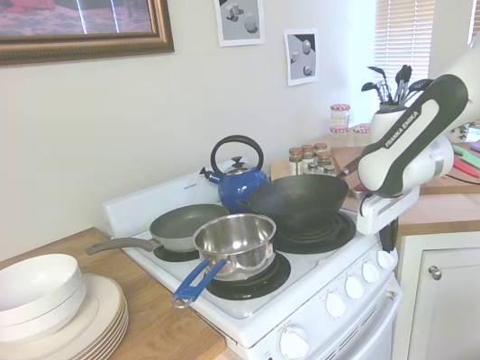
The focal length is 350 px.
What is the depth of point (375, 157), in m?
0.60
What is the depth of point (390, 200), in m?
0.76
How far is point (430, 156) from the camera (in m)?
0.61
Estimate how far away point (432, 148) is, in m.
0.62
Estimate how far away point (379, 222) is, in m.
0.76
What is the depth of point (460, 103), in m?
0.46
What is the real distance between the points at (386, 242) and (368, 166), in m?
0.29
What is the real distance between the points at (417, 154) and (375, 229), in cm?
25.5
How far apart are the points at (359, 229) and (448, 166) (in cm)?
21.9
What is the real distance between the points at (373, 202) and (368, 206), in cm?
1.2
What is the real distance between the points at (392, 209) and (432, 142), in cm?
28.1
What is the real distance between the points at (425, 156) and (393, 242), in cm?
29.4
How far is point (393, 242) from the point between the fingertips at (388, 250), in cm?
3.0
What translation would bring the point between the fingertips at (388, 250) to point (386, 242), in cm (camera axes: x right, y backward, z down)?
-1.3, 2.4, -2.3
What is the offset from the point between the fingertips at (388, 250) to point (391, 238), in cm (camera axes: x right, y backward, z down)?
-0.4, 2.9, -3.3
